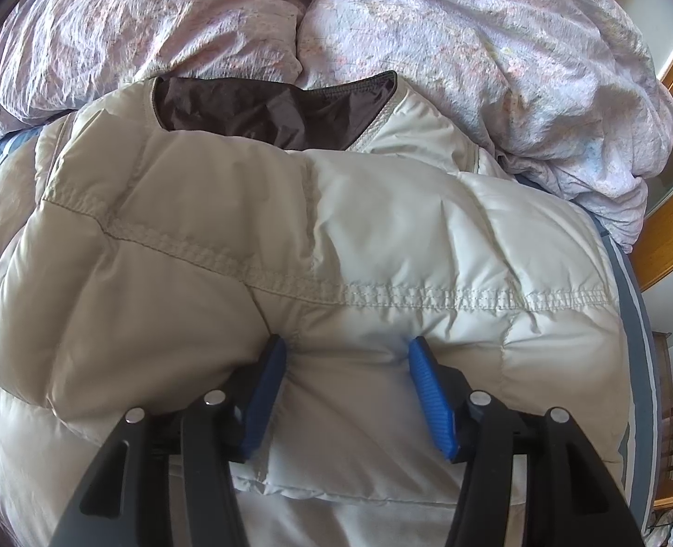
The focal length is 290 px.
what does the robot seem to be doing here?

It seems to be handling or folding a padded garment laid out on a bed.

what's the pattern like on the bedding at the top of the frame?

It's pale and crumpled with a faint, mottled multicolour print.

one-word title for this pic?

Jacket

Find the real distance, not the image one, between the point at x=576, y=364 and the point at x=196, y=224. Answer in inches. Answer in a sentence.

The actual distance between the point at x=576, y=364 and the point at x=196, y=224 is close to 7.3 inches.

Given the point at x=325, y=201 and the spot near x=488, y=65, return the one farther from the camera. Answer in a sentence.

Comparing the point at x=325, y=201 with the spot near x=488, y=65, the object at greater depth is the spot near x=488, y=65.

Not the pixel distance, the real one: how far is the point at x=325, y=201 from the spot near x=488, y=65 in inches? Answer in a sentence.

The actual distance between the point at x=325, y=201 and the spot near x=488, y=65 is close to 7.8 inches.

